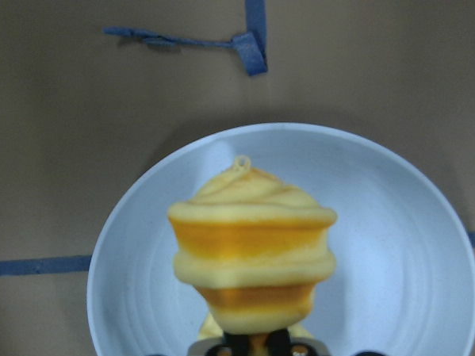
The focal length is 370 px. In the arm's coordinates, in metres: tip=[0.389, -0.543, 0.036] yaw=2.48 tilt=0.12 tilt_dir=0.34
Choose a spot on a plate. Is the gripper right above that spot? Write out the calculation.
Plate: pixel (397, 299)
Going straight down, the gripper lands at: (251, 281)
Gap right in the picture ≈ 0.080 m
Gap up in the picture ≈ -0.010 m
Picture right, in the arm's axes = (cos(yaw), sin(yaw)) = (cos(2.48), sin(2.48)) = (-0.789, 0.614)
Picture up, in the arm's axes = (-sin(yaw), cos(yaw)) = (-0.614, -0.789)
Move = gap right × picture right + gap up × picture up = 0.080 × (-0.789, 0.614) + (-0.010) × (-0.614, -0.789) = (-0.057, 0.057) m
New position = tip + move = (0.389, -0.543) + (-0.057, 0.057) = (0.332, -0.486) m
Distance to move = √((-0.057)² + 0.057²) = 0.081 m
Lined up (within 0.02 m)? 0.081 ≥ 0.02, so no
